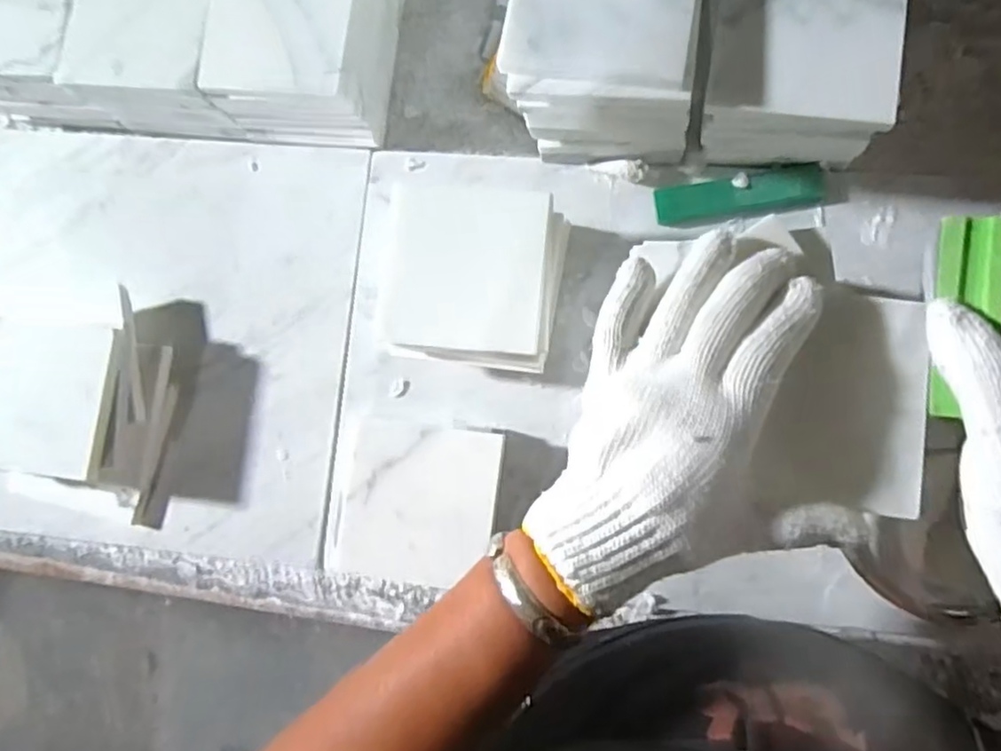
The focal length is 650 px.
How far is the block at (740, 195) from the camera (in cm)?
45.5
